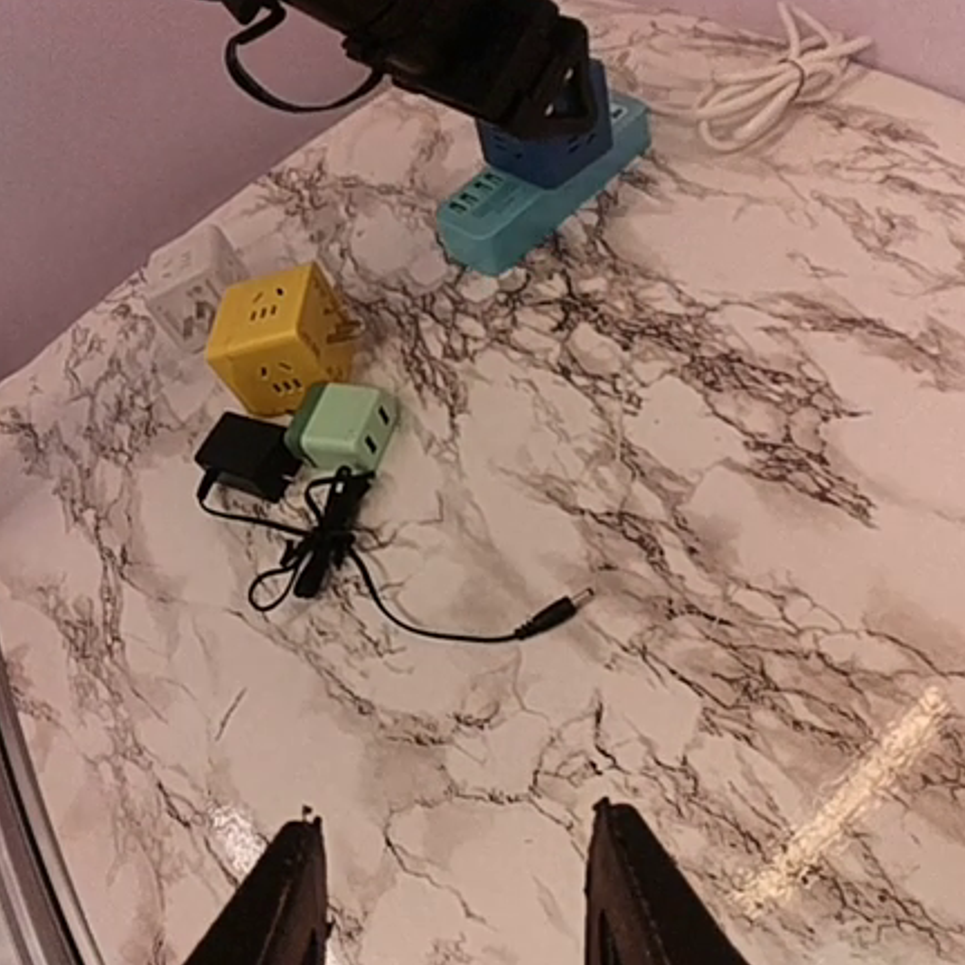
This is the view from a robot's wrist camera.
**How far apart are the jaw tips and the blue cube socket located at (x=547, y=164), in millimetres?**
391 millimetres

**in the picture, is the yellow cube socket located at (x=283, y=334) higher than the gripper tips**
yes

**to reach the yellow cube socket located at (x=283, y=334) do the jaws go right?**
no

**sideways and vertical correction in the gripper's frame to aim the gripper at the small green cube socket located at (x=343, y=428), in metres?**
0.045 metres to the left; 0.063 metres down

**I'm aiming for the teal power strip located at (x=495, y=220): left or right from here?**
right

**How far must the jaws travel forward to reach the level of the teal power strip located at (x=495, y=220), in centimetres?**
38.0 centimetres

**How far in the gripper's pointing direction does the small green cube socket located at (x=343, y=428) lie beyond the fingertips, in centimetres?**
28.6 centimetres

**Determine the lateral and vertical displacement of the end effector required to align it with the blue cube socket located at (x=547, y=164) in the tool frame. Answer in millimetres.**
64 millimetres to the right; 58 millimetres up

